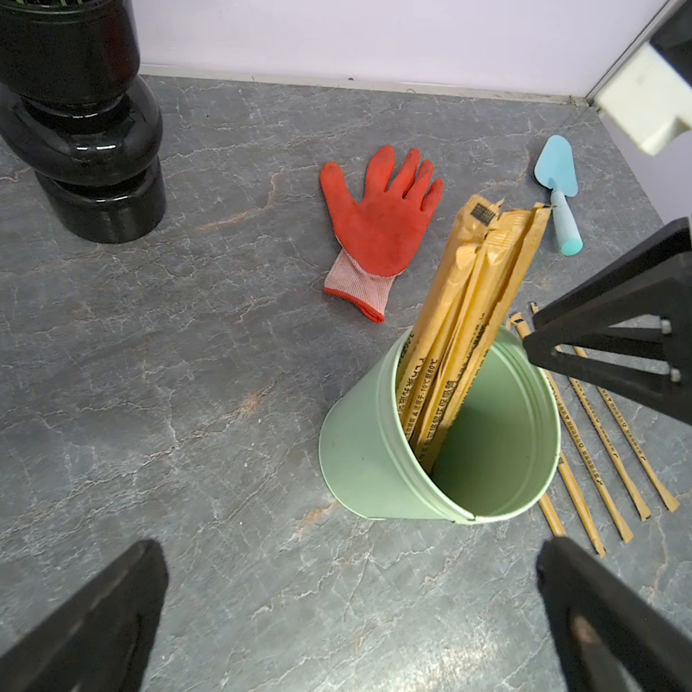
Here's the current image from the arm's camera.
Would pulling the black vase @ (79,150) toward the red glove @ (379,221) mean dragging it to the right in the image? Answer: yes
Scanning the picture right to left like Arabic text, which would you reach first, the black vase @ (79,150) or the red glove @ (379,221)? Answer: the red glove
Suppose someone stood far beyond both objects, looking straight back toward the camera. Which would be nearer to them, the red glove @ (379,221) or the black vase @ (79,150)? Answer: the red glove
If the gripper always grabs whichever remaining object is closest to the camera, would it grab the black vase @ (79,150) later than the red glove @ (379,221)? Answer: no
